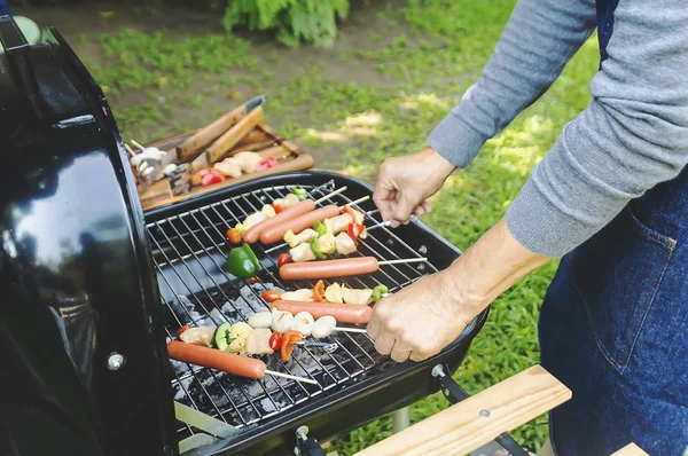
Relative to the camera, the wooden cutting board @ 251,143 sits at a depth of 184.8 cm.
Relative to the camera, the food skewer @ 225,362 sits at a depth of 103.3 cm.
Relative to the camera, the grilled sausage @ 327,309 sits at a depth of 112.0 cm.
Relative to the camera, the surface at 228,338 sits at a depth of 110.2 cm.
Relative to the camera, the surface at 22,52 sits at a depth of 85.8 cm.
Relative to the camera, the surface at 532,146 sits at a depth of 242.5 cm.
